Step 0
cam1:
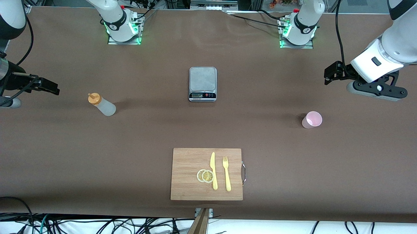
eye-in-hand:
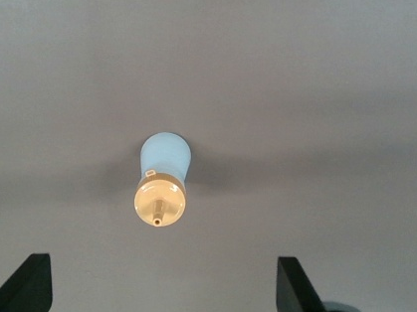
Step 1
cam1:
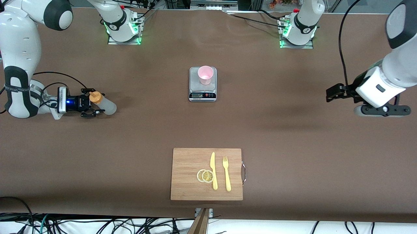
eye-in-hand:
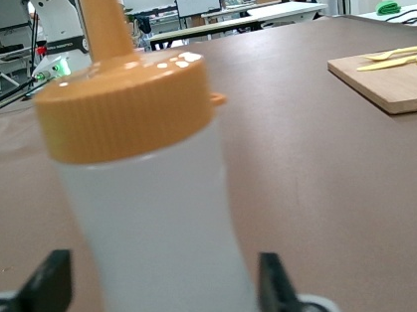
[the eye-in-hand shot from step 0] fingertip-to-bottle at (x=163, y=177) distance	23.9 cm
